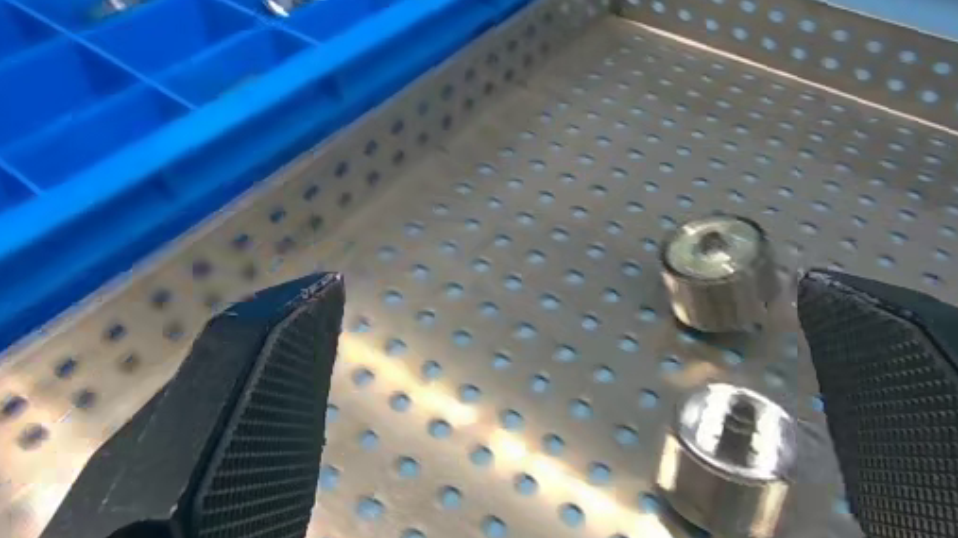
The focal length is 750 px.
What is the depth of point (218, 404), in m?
0.066
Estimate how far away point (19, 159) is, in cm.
26.3
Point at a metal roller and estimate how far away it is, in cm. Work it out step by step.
Pixel: (718, 269)
Edges: (708, 218), (731, 331)
Apparent size = sqrt((731 - 708)^2 + (331 - 218)^2) = 115 px
Actual size ≈ 3.9 cm
Depth = focal length * actual size / apparent size = 750 * 3.9 / 115 = 25.4 cm
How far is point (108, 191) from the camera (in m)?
0.224
